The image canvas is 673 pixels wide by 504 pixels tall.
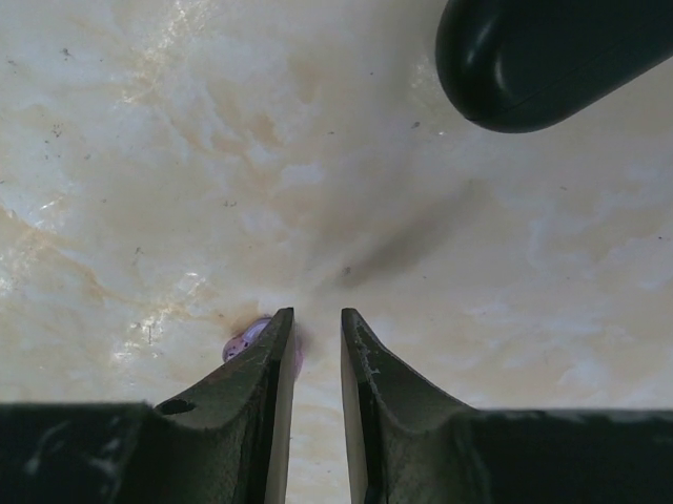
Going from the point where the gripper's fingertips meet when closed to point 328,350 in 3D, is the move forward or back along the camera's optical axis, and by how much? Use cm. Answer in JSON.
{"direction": "forward", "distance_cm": 3.2}

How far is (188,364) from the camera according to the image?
0.188m

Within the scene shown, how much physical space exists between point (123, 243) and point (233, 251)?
37 mm

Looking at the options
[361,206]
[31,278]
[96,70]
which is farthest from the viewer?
[31,278]

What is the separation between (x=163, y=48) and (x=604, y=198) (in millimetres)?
132

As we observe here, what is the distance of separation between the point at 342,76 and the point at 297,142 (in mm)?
22

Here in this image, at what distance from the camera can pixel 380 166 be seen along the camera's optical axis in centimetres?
13.2

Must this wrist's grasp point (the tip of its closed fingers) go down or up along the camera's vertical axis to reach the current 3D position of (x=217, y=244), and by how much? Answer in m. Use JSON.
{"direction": "up", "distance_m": 0.024}

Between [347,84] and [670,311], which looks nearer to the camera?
[347,84]

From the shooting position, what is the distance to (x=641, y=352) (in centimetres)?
17.9

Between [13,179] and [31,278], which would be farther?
[31,278]

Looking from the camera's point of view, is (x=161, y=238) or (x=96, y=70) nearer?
(x=96, y=70)

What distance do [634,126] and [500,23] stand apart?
0.060 meters

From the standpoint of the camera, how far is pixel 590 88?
9.8 centimetres

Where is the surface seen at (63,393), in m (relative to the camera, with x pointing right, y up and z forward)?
(-0.124, -0.064, 0.202)

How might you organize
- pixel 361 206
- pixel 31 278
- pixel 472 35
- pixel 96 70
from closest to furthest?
pixel 472 35, pixel 96 70, pixel 361 206, pixel 31 278

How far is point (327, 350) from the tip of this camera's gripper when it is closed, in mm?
36

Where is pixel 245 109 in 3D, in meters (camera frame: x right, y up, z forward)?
(-0.025, 0.039, 0.123)

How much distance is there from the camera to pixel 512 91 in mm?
99

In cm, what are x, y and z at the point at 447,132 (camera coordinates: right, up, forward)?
(3.1, 3.3, 12.6)

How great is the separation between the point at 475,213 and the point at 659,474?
0.116 meters

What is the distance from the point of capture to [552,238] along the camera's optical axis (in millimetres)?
147

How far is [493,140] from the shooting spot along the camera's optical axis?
0.418ft

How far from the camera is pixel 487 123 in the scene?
4.23 inches

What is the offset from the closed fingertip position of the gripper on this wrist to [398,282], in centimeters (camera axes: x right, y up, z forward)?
(2.7, 1.1, 1.0)

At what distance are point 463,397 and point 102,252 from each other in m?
0.155

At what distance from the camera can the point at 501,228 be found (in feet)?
0.475
